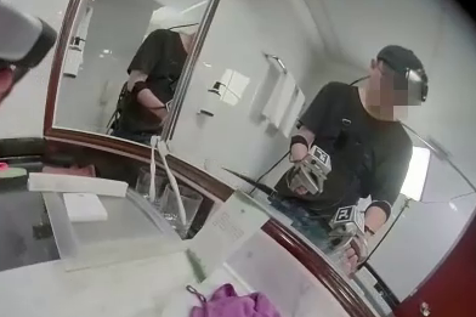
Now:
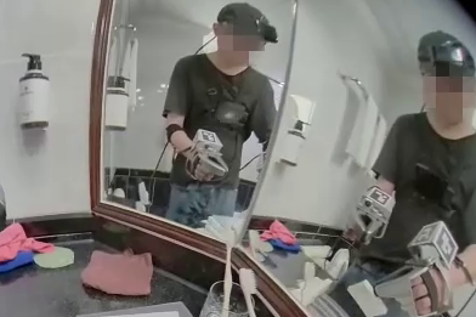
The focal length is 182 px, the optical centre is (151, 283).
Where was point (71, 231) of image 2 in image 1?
[22, 154]
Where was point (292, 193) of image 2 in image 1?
[211, 141]
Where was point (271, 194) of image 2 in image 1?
[193, 139]
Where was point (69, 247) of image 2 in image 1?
[21, 167]
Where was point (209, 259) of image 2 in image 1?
[139, 162]
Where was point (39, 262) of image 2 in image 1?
out of view
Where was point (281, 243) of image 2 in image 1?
hidden
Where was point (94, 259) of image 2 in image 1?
[45, 171]
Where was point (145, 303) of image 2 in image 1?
hidden
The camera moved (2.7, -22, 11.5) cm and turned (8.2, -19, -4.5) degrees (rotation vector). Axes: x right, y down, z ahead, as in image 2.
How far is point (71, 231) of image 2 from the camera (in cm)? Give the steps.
Same point in image 1: (22, 154)
Lens distortion: too large to triangulate
Depth by eye ≈ 51.2 cm
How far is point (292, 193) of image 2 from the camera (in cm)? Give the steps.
Same point in image 1: (211, 141)
Lens distortion: too large to triangulate
Depth by eye ≈ 63.0 cm
